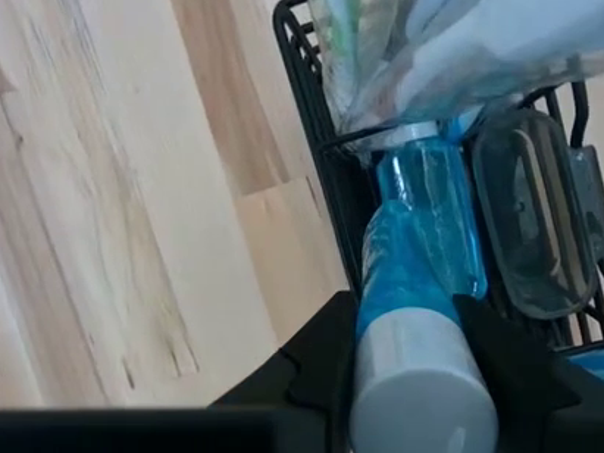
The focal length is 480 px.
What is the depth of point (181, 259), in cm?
23.9
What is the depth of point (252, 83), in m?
0.23
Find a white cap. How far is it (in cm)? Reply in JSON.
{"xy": [425, 425], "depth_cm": 6.8}
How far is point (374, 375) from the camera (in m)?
0.07
